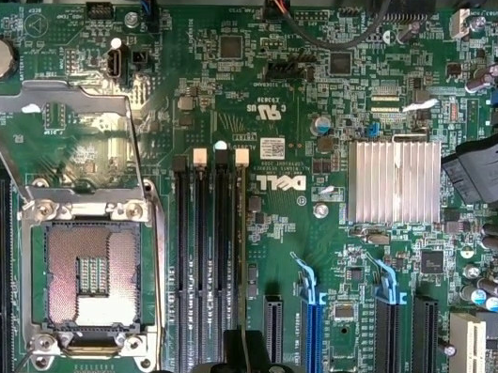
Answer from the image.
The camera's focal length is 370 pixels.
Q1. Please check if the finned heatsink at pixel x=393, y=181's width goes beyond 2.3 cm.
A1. yes

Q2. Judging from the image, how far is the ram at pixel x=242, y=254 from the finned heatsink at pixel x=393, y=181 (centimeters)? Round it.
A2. 9 cm

